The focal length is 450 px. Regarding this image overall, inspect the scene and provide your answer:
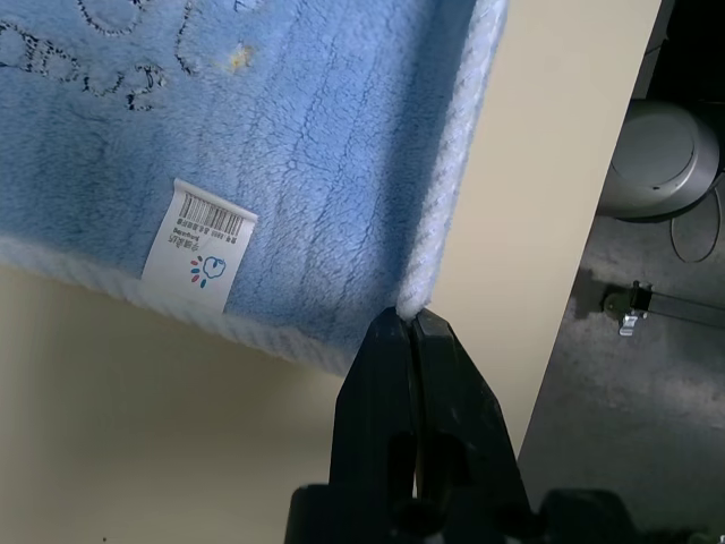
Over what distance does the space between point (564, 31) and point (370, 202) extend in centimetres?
10.1

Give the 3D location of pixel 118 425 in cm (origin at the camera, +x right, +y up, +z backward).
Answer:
(-7.4, -4.6, -13.6)

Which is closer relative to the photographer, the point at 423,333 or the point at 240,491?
the point at 423,333

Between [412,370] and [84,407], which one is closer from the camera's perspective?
[412,370]

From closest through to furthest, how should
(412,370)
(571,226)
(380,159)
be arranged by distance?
(412,370) < (380,159) < (571,226)

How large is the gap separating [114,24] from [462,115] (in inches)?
3.65

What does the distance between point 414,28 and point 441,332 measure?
8.9cm

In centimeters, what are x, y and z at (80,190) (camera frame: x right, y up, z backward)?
(-7.0, 2.1, -11.0)

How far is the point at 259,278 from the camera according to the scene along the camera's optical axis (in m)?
0.124

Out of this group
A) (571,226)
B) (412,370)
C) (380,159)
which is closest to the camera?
(412,370)

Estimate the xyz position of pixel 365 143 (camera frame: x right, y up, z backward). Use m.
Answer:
(0.001, 0.037, -0.125)

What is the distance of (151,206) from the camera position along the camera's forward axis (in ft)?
0.375

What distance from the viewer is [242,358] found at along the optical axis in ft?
0.473

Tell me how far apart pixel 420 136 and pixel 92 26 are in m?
0.090

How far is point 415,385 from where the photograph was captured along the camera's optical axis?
8.6cm

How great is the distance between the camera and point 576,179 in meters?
0.172

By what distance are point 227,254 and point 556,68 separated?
0.435 feet

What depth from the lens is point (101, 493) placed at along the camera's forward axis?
0.139 m

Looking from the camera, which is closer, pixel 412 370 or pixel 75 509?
pixel 412 370

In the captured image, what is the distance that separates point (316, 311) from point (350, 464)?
2.46 inches

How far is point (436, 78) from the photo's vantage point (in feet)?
0.405

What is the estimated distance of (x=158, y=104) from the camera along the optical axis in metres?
0.111

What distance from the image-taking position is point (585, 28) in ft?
0.525
